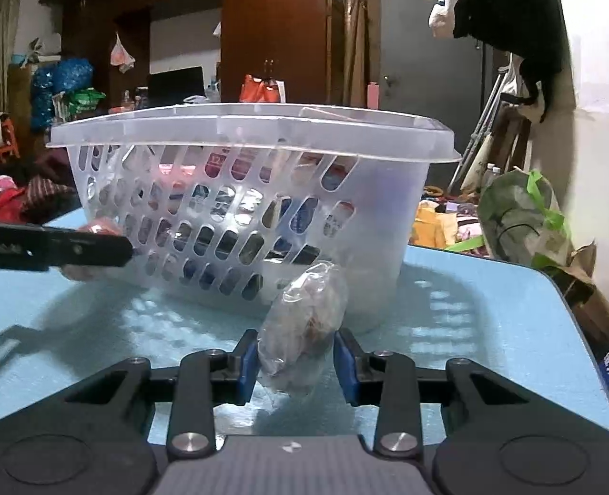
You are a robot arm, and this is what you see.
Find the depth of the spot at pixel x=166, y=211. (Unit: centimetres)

21 centimetres.

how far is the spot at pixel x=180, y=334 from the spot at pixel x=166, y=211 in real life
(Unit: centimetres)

8 centimetres.

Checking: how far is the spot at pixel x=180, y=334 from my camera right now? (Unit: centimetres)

22 centimetres.

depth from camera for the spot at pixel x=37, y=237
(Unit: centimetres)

12 centimetres.

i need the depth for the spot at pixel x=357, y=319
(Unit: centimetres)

22 centimetres.

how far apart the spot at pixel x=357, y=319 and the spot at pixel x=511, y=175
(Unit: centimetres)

66 centimetres.

